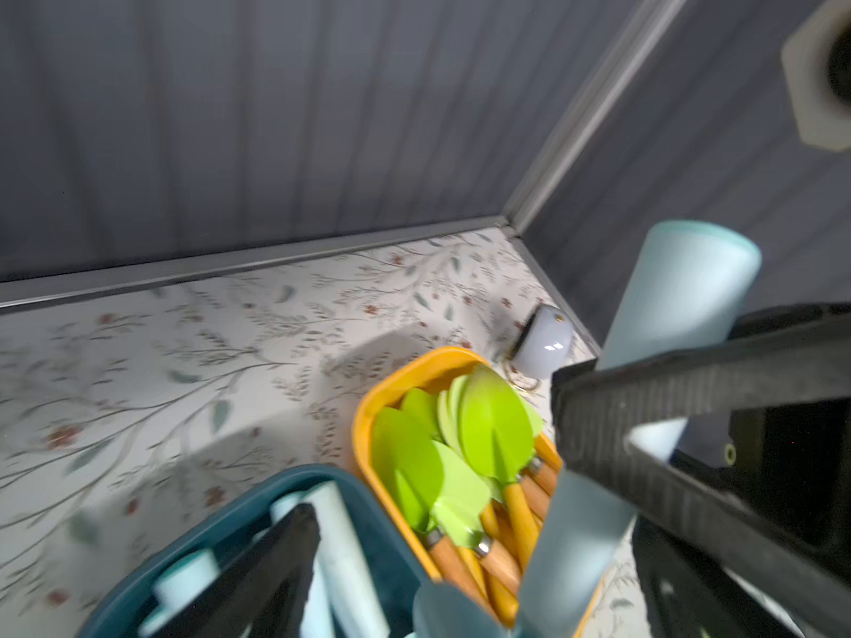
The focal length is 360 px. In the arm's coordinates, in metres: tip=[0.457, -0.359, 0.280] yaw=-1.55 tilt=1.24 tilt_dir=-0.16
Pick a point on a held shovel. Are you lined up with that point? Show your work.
Held shovel: pixel (675, 298)
Going straight down, the gripper lands at: (331, 598)
Error right in the image ≈ 0.012 m
Error up in the image ≈ 0.025 m
Image right, in the arm's axes = (cos(yaw), sin(yaw)) = (cos(-1.55), sin(-1.55)) = (0.021, -1.000)
Image up, in the arm's axes = (-sin(yaw), cos(yaw)) = (1.000, 0.021)
Move = error right × image right + error up × image up = 0.012 × (0.021, -1.000) + 0.025 × (1.000, 0.021) = (0.025, -0.011) m
New position = tip + move = (0.457, -0.359) + (0.025, -0.011) = (0.482, -0.370) m
Length of the move = √(0.025² + (-0.011)²) = 0.027 m
Lined up (within 0.02 m)? 0.027 ≥ 0.02, so no
